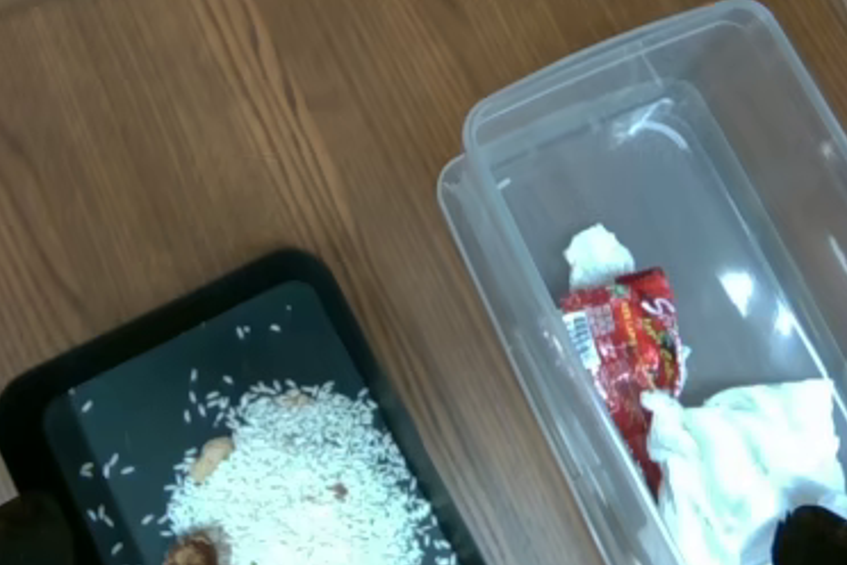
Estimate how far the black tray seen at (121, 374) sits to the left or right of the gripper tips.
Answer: The side-to-side move that centers the gripper on the black tray is 16.9 centimeters to the left.
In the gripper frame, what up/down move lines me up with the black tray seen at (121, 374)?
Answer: In the end effector's frame, the vertical correction needed to align with the black tray seen at (121, 374) is 15.7 centimeters down.
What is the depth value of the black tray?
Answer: Measured from the camera, the black tray is 40.8 centimeters away.
